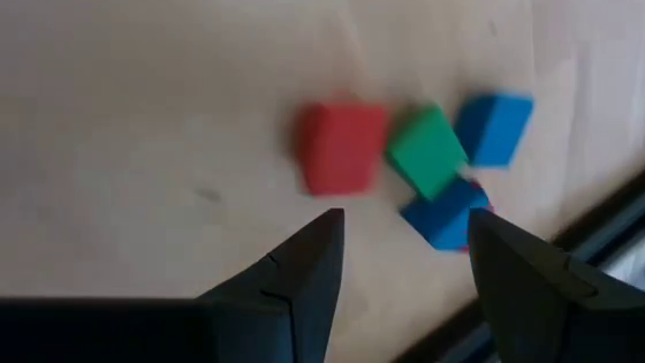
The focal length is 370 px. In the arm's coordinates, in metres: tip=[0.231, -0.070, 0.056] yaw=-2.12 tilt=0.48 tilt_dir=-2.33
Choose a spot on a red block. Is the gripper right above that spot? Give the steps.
Red block: at (341, 130)
Going straight down, the gripper lands at: (339, 155)
Error right in the image: about 0.002 m
Error up in the image: about 0.010 m
Image right, in the arm's axes = (cos(yaw), sin(yaw)) = (cos(-2.12), sin(-2.12)) = (-0.522, -0.853)
Image up, in the arm's axes = (-sin(yaw), cos(yaw)) = (0.853, -0.522)
Move = error right * image right + error up * image up = 0.002 * (-0.522, -0.853) + 0.010 * (0.853, -0.522) = (0.007, -0.007) m
Target = tip + move = (0.231, -0.070) + (0.007, -0.007) = (0.238, -0.077) m
Length of the move = sqrt(0.007^2 + (-0.007)^2) = 0.010 m
Lined up (within 0.02 m)? 0.010 < 0.02, so yes
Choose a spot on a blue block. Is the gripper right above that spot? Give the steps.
Blue block: at (435, 218)
Going straight down, the gripper lands at: (339, 155)
Error right in the image: about 0.053 m
Error up in the image: about -0.048 m
Image right, in the arm's axes = (cos(yaw), sin(yaw)) = (cos(-2.12), sin(-2.12)) = (-0.522, -0.853)
Image up, in the arm's axes = (-sin(yaw), cos(yaw)) = (0.853, -0.522)
Move = error right * image right + error up * image up = 0.053 * (-0.522, -0.853) + (-0.048) * (0.853, -0.522) = (-0.069, -0.020) m
Target = tip + move = (0.231, -0.070) + (-0.069, -0.020) = (0.162, -0.090) m
Length of the move = sqrt((-0.069)^2 + (-0.020)^2) = 0.072 m
Lined up (within 0.02 m)? 0.072 >= 0.02, so no
